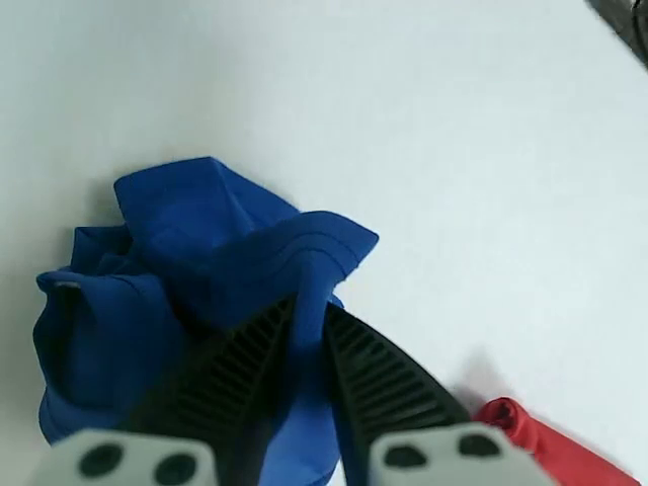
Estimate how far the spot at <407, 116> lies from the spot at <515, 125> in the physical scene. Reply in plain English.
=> I get 7.1 centimeters.
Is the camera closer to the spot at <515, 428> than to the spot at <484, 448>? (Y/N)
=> N.
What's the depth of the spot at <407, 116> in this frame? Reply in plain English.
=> The camera is 27.3 centimeters from the spot at <407, 116>.
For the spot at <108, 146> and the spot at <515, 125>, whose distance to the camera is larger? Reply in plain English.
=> That would be the spot at <515, 125>.
